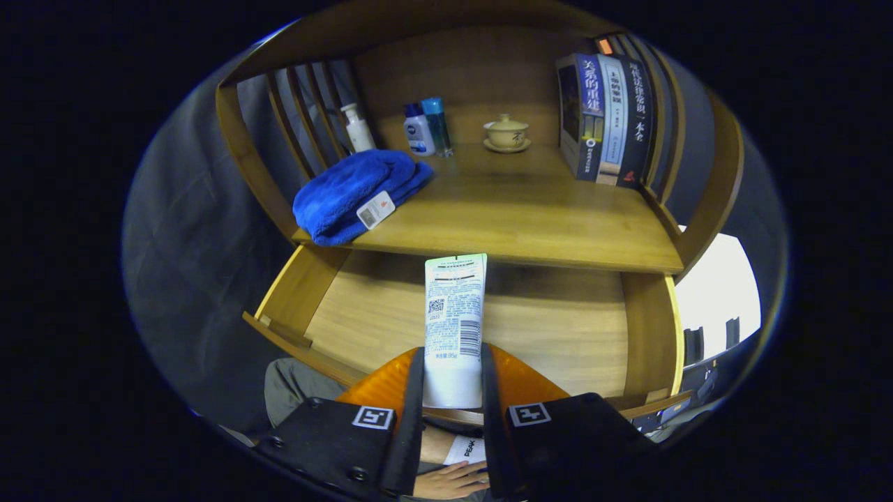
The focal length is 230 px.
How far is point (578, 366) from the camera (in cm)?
23.4
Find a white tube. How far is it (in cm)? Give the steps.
Pixel: (454, 327)
Opposite edges: (424, 330), (481, 331)
Size in the image = sqrt((481 - 424)^2 + (331 - 330)^2) = 57 px
Actual size: about 3.6 cm
Distance = focal length * actual size / size in the image = 230 * 3.6 / 57 = 14.5 cm
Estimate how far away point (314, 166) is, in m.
0.332
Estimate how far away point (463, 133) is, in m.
0.438
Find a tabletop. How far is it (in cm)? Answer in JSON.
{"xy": [530, 217], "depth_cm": 24.5}
